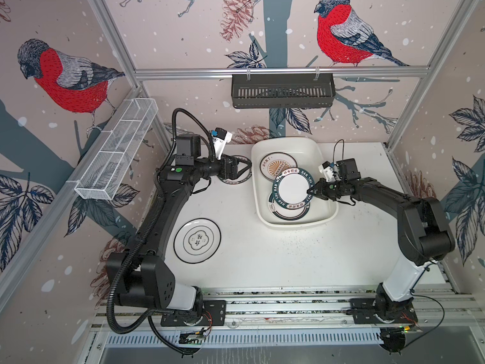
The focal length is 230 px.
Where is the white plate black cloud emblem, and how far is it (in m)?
(197, 240), 0.903 m
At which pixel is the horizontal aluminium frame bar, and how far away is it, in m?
(425, 74), 0.939 m
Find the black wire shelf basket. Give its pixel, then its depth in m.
(248, 91), 0.955 m
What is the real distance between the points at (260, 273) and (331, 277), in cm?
25.4
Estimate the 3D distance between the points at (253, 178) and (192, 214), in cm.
29.5
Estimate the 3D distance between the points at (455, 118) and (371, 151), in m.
0.429
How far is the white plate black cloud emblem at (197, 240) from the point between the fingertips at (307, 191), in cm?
47.6
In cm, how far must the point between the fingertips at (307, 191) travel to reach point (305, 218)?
11.0
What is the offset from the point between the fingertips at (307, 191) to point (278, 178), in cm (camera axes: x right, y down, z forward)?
-11.7, -5.2, 5.4
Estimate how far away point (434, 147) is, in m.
0.928
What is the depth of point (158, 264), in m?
0.414
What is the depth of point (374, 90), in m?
1.038
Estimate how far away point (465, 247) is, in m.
0.793
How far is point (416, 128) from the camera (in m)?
1.046
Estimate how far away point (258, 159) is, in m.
1.149
